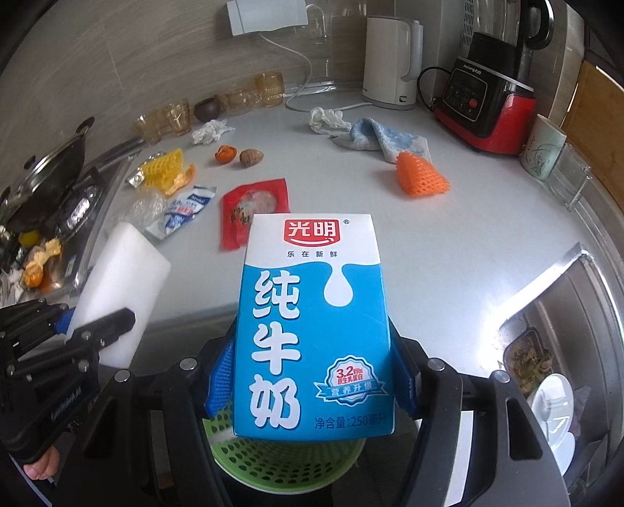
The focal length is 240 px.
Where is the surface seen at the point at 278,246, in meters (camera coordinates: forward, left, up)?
(0.109, 0.015, 0.005)

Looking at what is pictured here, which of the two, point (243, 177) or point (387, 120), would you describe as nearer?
point (243, 177)

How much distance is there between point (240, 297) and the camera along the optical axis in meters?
0.098

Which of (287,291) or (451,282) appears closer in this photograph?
(287,291)

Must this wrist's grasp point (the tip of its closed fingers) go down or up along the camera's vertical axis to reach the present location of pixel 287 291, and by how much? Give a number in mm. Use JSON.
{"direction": "up", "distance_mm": 22}

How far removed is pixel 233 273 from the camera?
25.6cm

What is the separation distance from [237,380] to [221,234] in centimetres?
23.8

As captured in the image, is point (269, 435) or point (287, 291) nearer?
point (269, 435)

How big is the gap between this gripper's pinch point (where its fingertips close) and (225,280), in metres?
0.155

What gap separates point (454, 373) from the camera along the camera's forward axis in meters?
0.066

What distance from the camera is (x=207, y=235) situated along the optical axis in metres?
0.291

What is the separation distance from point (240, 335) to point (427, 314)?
0.622 feet

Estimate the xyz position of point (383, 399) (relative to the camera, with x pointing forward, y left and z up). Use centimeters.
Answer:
(7.7, -2.7, -5.4)

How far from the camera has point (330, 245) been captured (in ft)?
0.361

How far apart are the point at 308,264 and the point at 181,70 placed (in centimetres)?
67.1

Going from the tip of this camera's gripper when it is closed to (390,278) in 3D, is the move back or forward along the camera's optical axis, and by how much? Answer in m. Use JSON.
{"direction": "forward", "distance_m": 0.109}

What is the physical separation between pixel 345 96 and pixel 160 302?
0.647 metres

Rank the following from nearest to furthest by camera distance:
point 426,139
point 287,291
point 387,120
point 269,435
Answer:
point 269,435 < point 287,291 < point 426,139 < point 387,120

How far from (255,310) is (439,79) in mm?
670

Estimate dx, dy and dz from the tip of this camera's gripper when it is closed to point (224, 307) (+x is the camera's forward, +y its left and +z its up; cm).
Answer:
(10.6, 9.1, -1.5)

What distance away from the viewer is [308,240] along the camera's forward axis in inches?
4.36

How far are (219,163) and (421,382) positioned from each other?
0.436 metres

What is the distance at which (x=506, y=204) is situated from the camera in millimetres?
292

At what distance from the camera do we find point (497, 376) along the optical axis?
60 mm

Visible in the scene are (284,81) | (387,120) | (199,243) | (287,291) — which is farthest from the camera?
(284,81)

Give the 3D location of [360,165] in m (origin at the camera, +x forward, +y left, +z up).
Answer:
(0.351, -0.077, 0.142)

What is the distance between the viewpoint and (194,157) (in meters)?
0.417
